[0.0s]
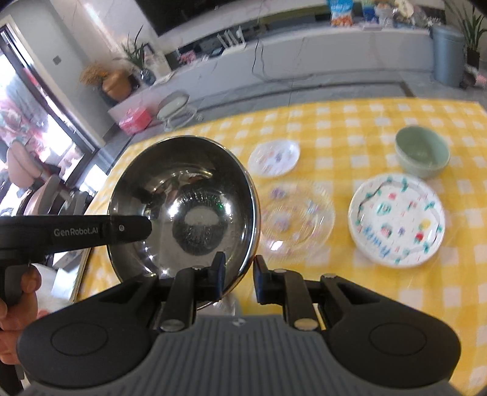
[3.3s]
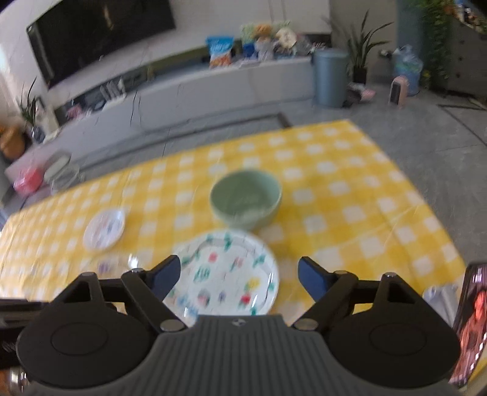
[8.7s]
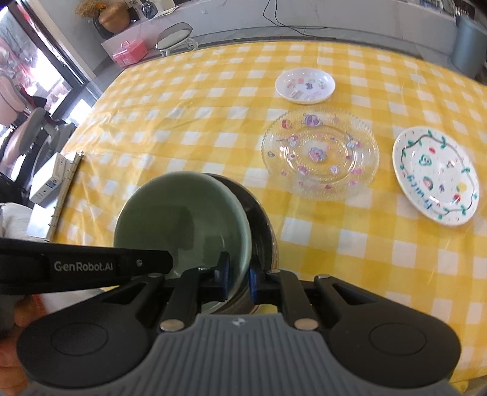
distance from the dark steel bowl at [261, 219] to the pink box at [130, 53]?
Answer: Around 2.101 metres, point to point.
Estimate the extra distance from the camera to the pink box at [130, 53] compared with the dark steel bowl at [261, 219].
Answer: by 1.333 metres
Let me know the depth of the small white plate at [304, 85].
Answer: Its depth is about 0.323 metres.
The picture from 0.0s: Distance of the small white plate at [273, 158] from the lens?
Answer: Close to 0.415 metres.
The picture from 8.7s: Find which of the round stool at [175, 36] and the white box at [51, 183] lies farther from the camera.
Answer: The farther one is the round stool.
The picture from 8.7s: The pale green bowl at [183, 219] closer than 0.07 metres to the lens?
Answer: no
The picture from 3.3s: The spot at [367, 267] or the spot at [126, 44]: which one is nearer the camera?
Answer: The spot at [367, 267] is closer.
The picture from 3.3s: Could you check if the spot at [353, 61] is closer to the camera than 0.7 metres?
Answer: no
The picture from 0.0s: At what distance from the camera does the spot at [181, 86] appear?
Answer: Estimated at 1.719 metres.
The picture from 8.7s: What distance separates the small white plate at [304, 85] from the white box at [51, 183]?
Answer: Roughly 0.526 metres.
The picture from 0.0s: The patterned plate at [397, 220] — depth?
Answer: That's 0.253 metres.
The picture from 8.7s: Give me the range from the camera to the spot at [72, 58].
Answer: It's roughly 1.539 metres from the lens.
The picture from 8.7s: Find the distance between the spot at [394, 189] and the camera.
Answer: About 0.222 metres from the camera.
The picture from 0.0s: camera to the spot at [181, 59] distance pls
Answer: Looks like 1.730 metres.
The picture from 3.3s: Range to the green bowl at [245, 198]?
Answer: The green bowl at [245, 198] sits about 0.335 metres away.
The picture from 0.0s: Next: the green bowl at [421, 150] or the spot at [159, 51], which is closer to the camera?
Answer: Pretty sure it's the green bowl at [421, 150].
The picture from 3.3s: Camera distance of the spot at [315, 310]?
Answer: The camera is 0.065 metres from the spot at [315, 310].
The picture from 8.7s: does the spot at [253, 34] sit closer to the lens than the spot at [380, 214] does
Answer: no
